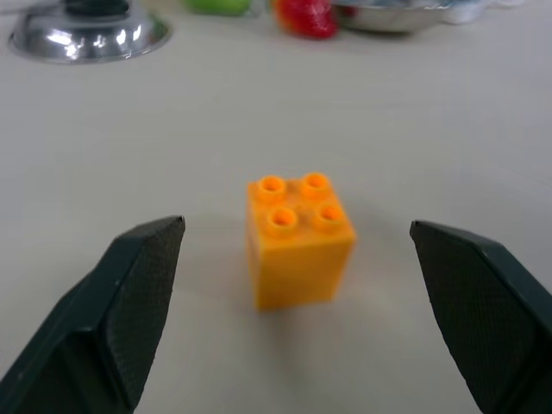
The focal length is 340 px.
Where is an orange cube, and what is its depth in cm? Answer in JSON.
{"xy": [301, 239], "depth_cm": 11.3}
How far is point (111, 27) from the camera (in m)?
0.321
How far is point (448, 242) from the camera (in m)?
0.082
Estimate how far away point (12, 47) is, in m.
0.306
